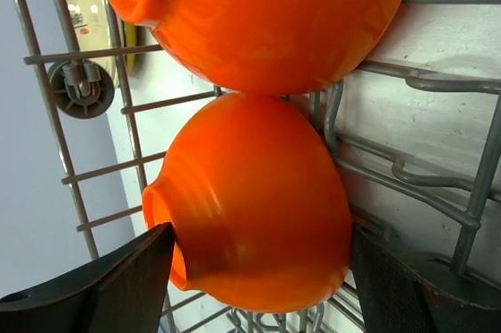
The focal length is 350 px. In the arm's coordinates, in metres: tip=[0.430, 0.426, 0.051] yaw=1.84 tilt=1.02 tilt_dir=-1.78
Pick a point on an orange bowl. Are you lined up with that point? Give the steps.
Orange bowl: pixel (248, 186)
Going straight down, the gripper lands at: (259, 218)
Offset right in the picture: about 0.011 m, after correcting for the viewing angle (in raw pixels, the point is left of the landing spot)
Offset up in the picture: about 0.024 m
Picture right, in the arm's axes = (cos(yaw), sin(yaw)) = (cos(1.84), sin(1.84)) = (-0.266, 0.964)
Picture up, in the arm's axes = (-sin(yaw), cos(yaw)) = (-0.964, -0.266)
Move = offset right * picture right + offset up * picture up = 0.011 * (-0.266, 0.964) + 0.024 * (-0.964, -0.266) = (-0.026, 0.004) m
New position = tip + move = (0.430, 0.426) + (-0.026, 0.004) = (0.404, 0.430) m
Distance to move = sqrt((-0.026)^2 + 0.004^2) = 0.026 m
Lined up (within 0.02 m)? 0.026 >= 0.02, so no
